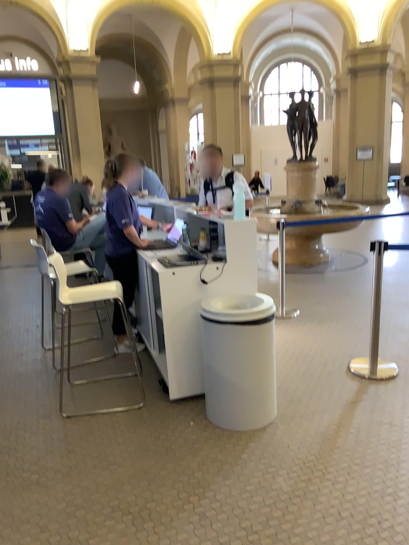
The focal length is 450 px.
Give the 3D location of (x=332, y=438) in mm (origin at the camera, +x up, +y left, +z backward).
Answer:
(-935, -708, -2525)

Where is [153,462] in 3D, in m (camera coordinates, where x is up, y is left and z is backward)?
(-1.02, 0.28, -2.41)

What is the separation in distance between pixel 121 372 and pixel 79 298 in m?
0.83

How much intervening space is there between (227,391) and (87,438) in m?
0.87

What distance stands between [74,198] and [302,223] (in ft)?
8.01

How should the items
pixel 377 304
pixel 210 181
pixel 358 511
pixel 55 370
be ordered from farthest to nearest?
pixel 210 181, pixel 55 370, pixel 377 304, pixel 358 511

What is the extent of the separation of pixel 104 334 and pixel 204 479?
2213 millimetres

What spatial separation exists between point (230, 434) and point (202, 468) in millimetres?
341

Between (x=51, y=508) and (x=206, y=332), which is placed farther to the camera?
(x=206, y=332)

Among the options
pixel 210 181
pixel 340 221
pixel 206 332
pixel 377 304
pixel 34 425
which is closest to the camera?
pixel 206 332

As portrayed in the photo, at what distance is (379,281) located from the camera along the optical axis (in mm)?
3160

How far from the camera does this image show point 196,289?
2.95 meters

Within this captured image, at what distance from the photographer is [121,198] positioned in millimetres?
3459

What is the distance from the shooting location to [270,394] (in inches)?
105

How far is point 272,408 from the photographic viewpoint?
8.91 feet

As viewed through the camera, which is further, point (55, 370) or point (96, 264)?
point (96, 264)

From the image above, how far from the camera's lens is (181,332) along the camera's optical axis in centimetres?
294

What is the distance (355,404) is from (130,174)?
7.73 ft

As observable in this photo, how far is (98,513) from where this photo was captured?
2.06 meters

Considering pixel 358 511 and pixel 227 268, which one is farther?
pixel 227 268

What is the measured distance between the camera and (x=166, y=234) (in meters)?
3.66

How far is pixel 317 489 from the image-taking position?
2.15m

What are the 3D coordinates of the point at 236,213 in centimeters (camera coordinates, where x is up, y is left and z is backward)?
(39, -21, -303)
